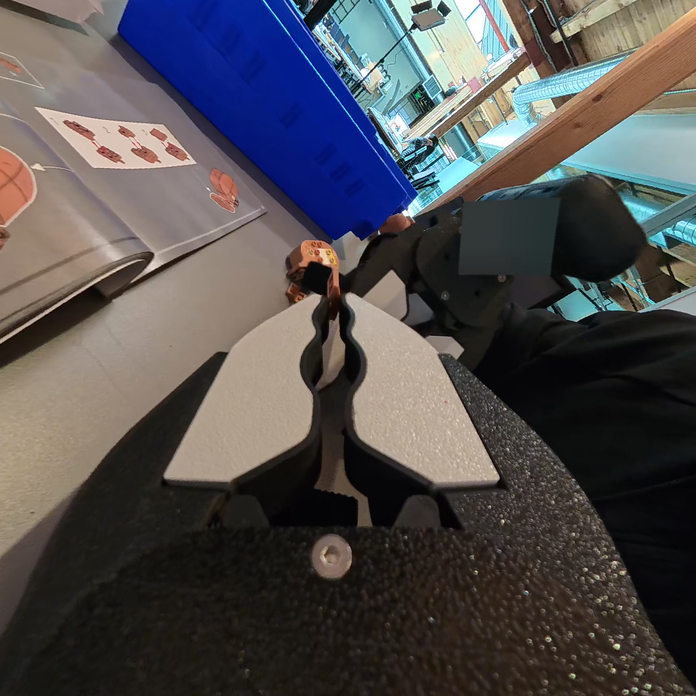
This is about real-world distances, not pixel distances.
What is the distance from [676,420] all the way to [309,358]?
1.124 ft

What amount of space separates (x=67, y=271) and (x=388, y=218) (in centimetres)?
34.8

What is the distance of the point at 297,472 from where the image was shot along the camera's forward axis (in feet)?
0.23

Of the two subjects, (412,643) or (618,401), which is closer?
(412,643)

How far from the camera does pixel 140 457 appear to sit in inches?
2.62

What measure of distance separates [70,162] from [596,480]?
0.41 meters

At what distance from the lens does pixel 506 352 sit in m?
0.44

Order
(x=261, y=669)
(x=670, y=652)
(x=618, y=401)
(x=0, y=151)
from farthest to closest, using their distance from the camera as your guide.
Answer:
1. (x=618, y=401)
2. (x=670, y=652)
3. (x=0, y=151)
4. (x=261, y=669)

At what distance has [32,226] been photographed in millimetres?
95

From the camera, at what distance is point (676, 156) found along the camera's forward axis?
299.0 cm

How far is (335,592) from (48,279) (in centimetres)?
11.2

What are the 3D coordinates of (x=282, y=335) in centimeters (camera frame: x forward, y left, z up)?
(10.1, 2.0, 0.4)

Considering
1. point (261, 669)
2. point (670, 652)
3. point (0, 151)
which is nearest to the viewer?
point (261, 669)

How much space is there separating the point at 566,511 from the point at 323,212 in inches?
14.68

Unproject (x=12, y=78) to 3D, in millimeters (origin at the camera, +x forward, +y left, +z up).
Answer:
(145, 158, 127)

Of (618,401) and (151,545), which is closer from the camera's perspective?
(151,545)

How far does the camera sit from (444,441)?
72 millimetres

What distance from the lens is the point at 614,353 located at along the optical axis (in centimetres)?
35.7

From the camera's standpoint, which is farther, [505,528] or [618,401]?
[618,401]

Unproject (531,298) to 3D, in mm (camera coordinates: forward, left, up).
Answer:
(942, -503, 142)

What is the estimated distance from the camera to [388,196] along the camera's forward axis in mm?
363

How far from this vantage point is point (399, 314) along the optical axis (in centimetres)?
20.5

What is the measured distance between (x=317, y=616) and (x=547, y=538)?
3.8 cm
